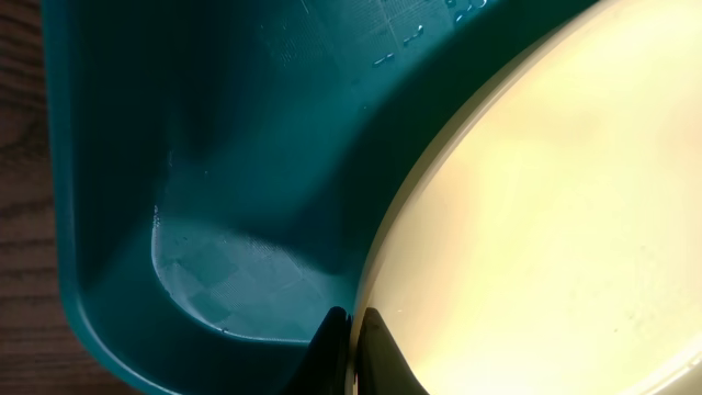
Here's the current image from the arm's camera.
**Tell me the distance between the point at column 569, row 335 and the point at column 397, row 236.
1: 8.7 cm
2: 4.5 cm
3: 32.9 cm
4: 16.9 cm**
1

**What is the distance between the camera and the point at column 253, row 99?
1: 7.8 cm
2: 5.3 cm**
1

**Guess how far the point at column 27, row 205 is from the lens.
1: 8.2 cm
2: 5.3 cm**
1

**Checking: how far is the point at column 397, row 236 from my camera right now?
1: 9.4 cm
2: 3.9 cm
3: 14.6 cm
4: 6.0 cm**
1

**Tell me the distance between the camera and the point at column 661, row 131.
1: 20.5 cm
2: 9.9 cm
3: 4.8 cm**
2

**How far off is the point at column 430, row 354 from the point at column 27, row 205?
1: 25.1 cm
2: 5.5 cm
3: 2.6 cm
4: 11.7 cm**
4

